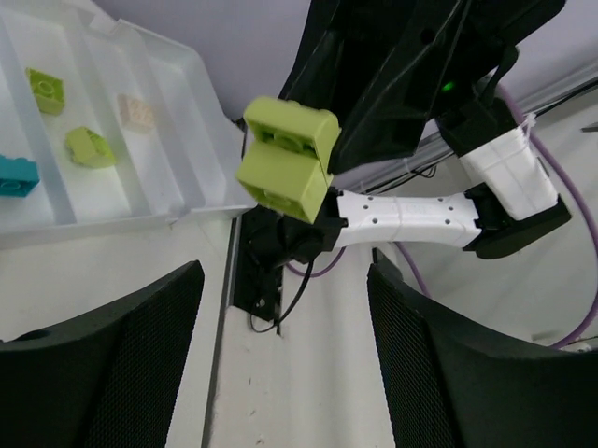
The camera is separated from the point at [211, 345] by 42.0 cm.
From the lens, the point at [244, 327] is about 46.6 cm away.
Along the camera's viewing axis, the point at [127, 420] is 8.8 cm out.
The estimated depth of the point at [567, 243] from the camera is 123.7 cm.
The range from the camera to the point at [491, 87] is 29.5 cm.
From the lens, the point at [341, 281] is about 74.1 cm away.
